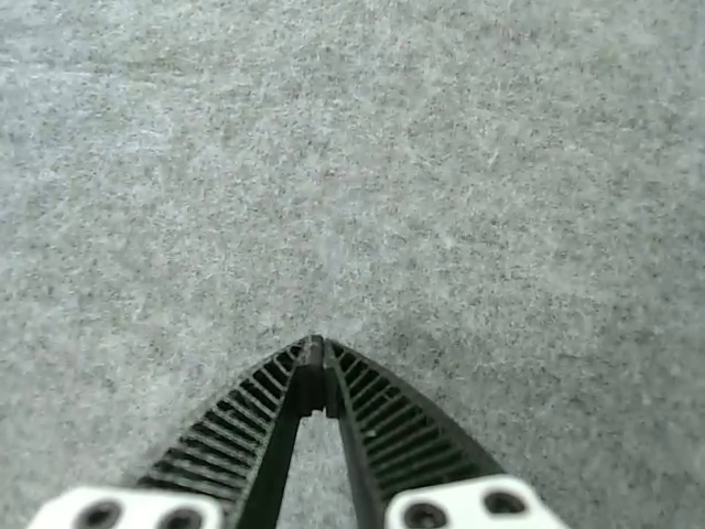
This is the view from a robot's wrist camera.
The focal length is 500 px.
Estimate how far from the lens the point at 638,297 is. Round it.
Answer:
Roughly 0.15 meters from the viewpoint.
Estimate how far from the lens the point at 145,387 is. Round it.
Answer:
Roughly 0.16 meters from the viewpoint.
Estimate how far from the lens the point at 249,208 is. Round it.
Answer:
Roughly 0.17 meters from the viewpoint.
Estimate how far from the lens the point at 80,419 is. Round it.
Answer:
Roughly 0.16 meters from the viewpoint.
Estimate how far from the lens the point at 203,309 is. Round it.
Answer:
Roughly 0.16 meters from the viewpoint.
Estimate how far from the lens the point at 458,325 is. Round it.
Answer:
Roughly 0.15 meters from the viewpoint.
